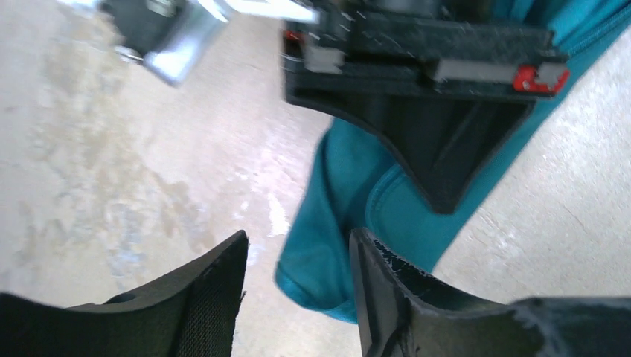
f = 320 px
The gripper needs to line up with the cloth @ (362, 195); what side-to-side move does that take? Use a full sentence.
Measured sideways from the fingers, the position of the cloth is 33 millimeters to the right.
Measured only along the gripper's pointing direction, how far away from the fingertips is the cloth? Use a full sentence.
The remaining forward travel before the fingers are even with the cloth is 41 millimeters.
